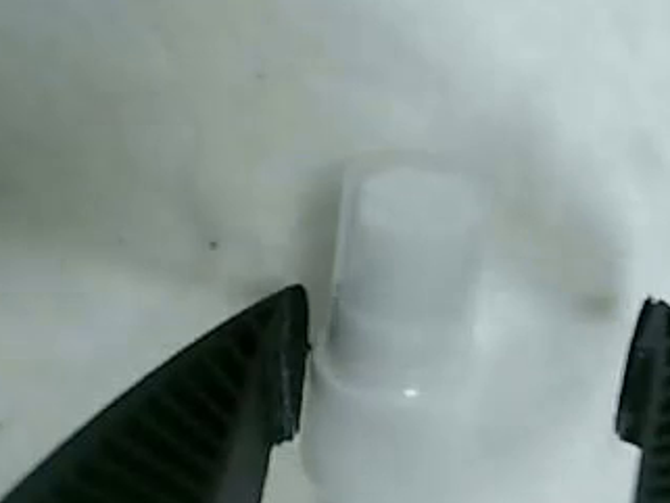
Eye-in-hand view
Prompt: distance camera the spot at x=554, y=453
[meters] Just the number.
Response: 0.137

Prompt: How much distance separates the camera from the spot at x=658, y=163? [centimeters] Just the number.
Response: 11.4

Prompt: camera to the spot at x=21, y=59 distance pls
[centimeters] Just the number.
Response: 11.4

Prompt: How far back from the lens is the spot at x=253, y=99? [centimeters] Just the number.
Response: 11.4

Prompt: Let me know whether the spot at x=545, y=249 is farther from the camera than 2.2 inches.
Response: yep

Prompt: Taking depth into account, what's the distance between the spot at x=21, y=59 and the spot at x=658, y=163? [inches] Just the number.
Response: 3.1

